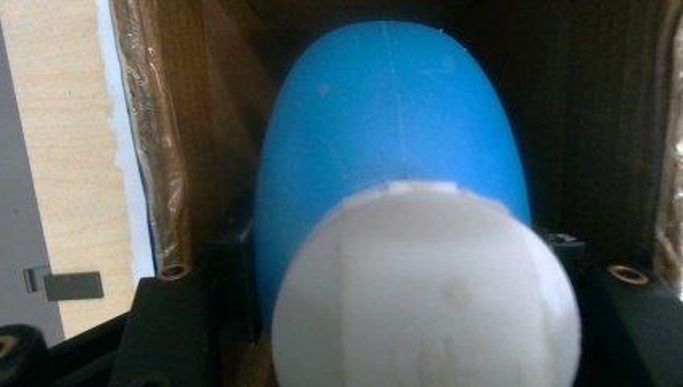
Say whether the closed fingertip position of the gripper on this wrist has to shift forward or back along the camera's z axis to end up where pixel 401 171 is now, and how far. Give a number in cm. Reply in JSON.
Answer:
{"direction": "back", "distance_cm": 5.2}

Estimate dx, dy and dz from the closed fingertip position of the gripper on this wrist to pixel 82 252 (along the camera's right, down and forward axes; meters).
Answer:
(-0.208, 0.037, 0.152)

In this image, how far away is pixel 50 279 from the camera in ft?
0.89

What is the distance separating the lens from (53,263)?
27.1cm

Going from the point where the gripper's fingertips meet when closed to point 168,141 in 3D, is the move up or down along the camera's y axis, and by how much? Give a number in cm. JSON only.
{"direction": "up", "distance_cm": 1.8}

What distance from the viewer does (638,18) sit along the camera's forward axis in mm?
63

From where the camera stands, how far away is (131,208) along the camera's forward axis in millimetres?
252

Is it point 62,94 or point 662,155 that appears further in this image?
point 62,94

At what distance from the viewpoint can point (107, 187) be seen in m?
0.25

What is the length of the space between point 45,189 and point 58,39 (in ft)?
0.36

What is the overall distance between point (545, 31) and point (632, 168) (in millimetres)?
56

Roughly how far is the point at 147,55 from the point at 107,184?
0.23 meters

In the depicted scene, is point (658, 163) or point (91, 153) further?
point (91, 153)

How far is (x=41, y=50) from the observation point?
247 millimetres

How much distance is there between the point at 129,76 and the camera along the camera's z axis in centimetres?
6.6

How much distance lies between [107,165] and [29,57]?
94 mm

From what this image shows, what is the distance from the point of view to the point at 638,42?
2.43 inches

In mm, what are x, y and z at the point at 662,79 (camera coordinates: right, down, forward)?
(59, -21, 63)

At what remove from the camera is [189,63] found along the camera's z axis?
80 mm

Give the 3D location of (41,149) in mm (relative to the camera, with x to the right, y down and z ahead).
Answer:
(-224, -33, 258)

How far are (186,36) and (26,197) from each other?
38.0 cm

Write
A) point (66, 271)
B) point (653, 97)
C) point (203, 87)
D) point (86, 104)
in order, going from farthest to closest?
point (66, 271) > point (86, 104) > point (203, 87) > point (653, 97)

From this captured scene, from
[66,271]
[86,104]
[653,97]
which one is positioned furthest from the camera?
[66,271]

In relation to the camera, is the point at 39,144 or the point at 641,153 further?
the point at 39,144

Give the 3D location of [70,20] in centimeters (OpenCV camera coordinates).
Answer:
(-18.8, -12.0, 24.0)

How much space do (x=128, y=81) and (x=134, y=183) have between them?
213 millimetres

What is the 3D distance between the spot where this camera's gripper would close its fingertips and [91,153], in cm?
24.0
